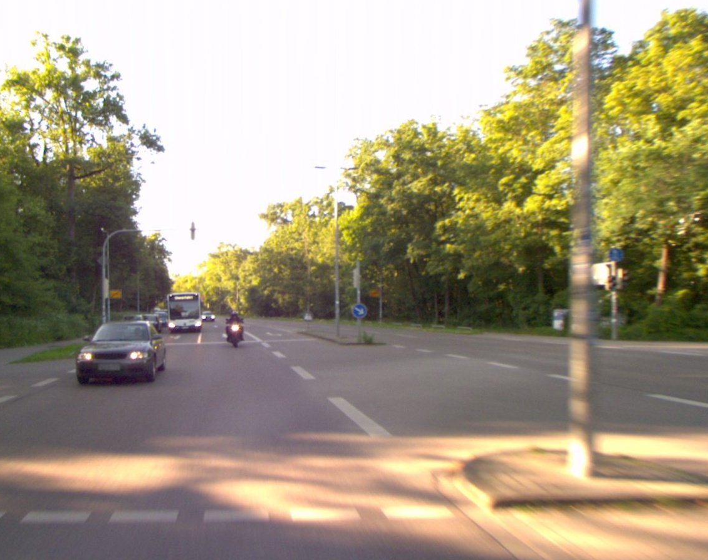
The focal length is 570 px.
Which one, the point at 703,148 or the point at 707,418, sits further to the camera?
the point at 703,148

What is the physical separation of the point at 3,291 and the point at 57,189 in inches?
1121

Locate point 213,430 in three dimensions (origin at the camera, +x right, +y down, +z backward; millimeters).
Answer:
(-1978, 2090, -7622)

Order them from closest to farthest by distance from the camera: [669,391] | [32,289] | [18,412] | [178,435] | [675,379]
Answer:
[178,435], [18,412], [669,391], [675,379], [32,289]

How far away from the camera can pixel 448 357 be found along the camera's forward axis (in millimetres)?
19705

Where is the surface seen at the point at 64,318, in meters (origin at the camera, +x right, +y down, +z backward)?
(-16.65, 2.15, -30.08)

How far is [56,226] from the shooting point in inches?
1635

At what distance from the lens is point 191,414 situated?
878cm

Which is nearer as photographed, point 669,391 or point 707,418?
point 707,418

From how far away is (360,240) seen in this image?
59.2 meters

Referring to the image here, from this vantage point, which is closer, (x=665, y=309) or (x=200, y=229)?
(x=200, y=229)

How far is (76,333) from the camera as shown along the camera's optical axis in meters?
32.0

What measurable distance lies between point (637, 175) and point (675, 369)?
42.5 ft

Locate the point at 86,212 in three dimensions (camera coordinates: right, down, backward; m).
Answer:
(-23.39, -5.94, -46.44)

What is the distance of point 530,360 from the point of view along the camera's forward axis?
18.3 metres

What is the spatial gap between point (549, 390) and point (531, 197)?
2442 cm

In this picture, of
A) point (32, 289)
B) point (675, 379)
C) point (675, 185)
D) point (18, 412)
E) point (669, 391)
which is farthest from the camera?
point (675, 185)

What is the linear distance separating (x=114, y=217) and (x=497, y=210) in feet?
88.6

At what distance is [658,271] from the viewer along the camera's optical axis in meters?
30.4

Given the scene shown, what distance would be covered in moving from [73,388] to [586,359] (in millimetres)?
10730

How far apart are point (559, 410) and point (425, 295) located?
4328 centimetres

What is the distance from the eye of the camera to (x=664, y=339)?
26.6 metres

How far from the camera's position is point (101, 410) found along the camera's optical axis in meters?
9.08
